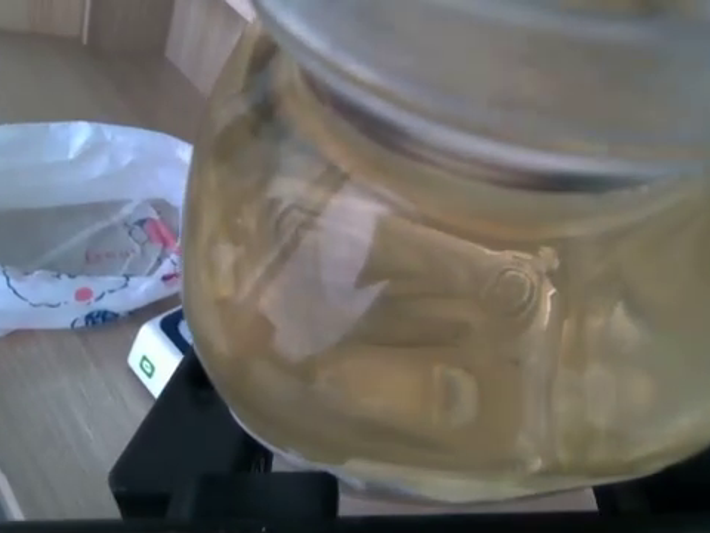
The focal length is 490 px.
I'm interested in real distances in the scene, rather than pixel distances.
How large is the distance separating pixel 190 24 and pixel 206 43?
0.057m

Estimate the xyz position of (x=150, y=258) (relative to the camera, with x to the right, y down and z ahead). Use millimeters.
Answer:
(-231, -10, 546)

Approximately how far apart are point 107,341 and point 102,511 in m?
0.156

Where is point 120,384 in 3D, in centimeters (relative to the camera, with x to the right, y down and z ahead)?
(-20.7, 10.4, 42.8)

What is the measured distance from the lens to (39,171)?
0.512 metres

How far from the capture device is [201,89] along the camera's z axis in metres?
0.910

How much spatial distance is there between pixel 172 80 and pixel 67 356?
2.132 ft

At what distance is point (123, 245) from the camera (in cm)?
54.7

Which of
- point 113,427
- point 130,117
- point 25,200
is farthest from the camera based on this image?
point 130,117

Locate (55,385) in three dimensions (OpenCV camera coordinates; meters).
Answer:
(-0.249, 0.099, 0.403)

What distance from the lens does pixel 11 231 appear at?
1.605 feet

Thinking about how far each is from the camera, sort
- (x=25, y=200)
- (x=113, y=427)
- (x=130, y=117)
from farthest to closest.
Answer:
(x=130, y=117), (x=25, y=200), (x=113, y=427)

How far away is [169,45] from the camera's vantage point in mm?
934

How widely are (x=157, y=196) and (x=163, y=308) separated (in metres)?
0.169

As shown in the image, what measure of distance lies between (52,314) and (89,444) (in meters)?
0.117

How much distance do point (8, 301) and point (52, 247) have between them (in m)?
0.129

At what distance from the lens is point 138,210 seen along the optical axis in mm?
584

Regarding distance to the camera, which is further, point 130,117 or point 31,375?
point 130,117

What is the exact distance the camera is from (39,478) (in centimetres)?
35.1

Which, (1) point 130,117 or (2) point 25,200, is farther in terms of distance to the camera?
(1) point 130,117

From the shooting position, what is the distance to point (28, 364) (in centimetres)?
40.6

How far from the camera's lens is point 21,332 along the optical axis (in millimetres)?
423
